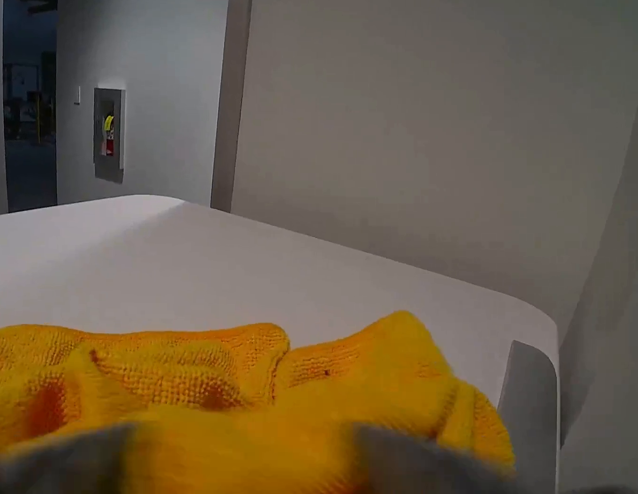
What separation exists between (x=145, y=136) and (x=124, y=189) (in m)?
0.429

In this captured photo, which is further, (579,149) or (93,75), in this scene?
(93,75)

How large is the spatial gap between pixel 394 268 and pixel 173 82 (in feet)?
8.374

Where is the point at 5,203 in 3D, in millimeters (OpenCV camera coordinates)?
(-911, -147, 1212)

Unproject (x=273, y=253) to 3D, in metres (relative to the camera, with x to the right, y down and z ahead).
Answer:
(-0.038, 0.005, 0.416)

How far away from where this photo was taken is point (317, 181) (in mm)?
577

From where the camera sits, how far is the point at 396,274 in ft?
1.371

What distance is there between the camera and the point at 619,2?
1.316ft

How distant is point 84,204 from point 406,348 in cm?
41.6

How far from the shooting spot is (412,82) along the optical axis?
19.89 inches

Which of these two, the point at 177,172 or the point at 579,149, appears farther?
the point at 177,172

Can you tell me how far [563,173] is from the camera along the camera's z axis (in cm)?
45.2

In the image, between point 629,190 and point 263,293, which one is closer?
point 263,293

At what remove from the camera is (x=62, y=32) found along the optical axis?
308.7 centimetres

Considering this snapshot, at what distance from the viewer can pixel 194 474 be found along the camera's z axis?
89mm

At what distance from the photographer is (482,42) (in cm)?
46.6

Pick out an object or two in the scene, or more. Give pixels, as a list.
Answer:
- mustard-yellow cloth (167, 389)
- doorway (29, 94)

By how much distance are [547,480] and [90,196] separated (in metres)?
3.543
